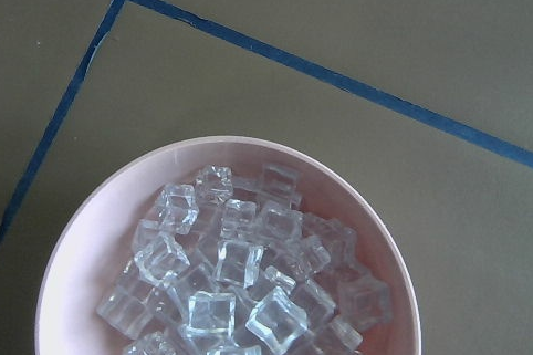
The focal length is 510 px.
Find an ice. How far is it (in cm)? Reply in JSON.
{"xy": [278, 321], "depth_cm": 29.5}
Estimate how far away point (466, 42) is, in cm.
36.8
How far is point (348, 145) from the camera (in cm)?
36.8
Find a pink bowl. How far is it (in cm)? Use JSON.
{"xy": [79, 348], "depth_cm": 30.1}
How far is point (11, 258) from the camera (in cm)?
38.6
